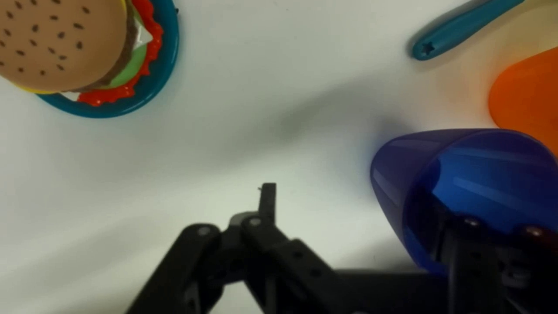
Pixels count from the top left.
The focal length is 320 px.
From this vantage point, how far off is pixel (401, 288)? 0.090m
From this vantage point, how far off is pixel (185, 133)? 0.206m
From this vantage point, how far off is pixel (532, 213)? 0.161m
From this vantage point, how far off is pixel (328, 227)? 0.230m
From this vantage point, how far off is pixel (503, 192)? 0.173m
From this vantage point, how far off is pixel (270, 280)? 0.100m
